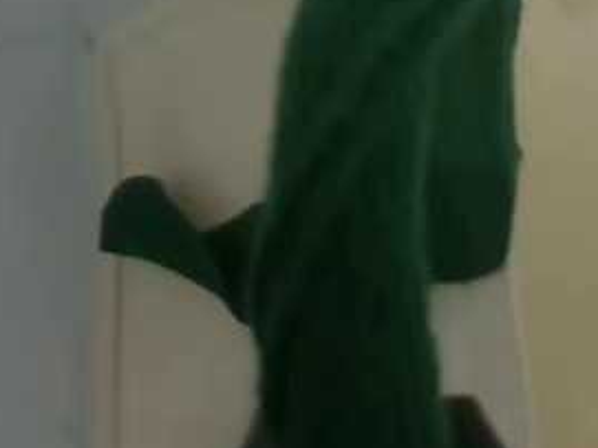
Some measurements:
Find the depth of the point at 29,243. Give it in inches.
Roughly 19.7 in.
Give me the depth of the point at 54,325. Give it in inches.
Looks like 19.5 in.
Measure the straight-line distance from the point at 29,243 to the point at 31,365. Give it in inches.
approx 1.8 in
Give me the depth of the point at 566,168. Give it in inches.
It's about 18.9 in away.
Depth reading at the point at 583,347, in inches?
Maybe 18.5 in.
Where along the depth axis is the point at 31,365, counting from the camera, in inches?
I'd estimate 19.4 in.
